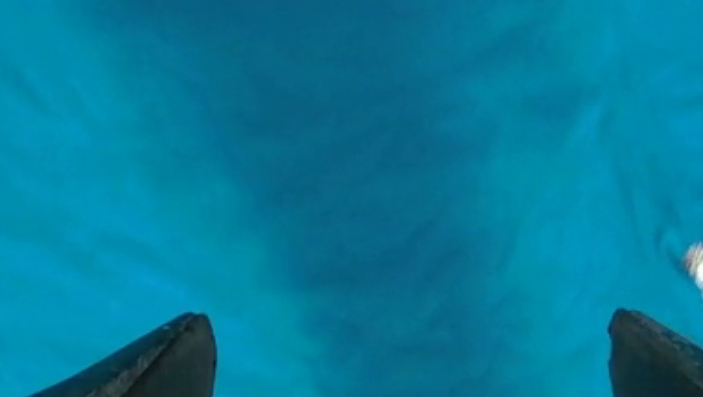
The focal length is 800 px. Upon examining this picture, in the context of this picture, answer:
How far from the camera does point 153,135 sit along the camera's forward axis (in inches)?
9.88

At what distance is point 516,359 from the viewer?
0.916 feet

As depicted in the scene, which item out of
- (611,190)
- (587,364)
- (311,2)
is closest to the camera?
(311,2)

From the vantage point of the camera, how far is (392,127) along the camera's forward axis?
25.1 centimetres

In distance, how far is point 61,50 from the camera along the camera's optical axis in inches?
9.54

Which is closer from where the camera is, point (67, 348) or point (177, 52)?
point (177, 52)

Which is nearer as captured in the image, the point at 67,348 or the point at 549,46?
the point at 549,46

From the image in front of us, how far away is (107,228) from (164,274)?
23 mm

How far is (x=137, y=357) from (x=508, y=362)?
7.34 inches

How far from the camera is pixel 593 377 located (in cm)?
28.3

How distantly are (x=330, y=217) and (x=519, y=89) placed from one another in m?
0.073

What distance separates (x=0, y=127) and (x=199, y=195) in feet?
0.203

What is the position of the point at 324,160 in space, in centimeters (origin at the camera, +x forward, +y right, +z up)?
(25.4, -0.8, 1.2)

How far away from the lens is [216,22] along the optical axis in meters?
0.240

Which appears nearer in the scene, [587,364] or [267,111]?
[267,111]

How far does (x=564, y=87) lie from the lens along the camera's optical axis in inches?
9.72

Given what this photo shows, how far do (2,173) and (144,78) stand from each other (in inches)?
2.15

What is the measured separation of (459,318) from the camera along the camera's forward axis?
274mm

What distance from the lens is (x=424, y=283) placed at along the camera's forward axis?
0.883ft

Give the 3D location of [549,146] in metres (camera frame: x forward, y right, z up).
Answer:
(0.253, 0.064, 0.017)

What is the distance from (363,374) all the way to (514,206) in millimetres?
80

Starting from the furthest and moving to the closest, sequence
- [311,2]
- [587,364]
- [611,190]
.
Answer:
[587,364], [611,190], [311,2]

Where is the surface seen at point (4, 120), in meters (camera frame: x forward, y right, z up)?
(0.249, -0.104, 0.023)
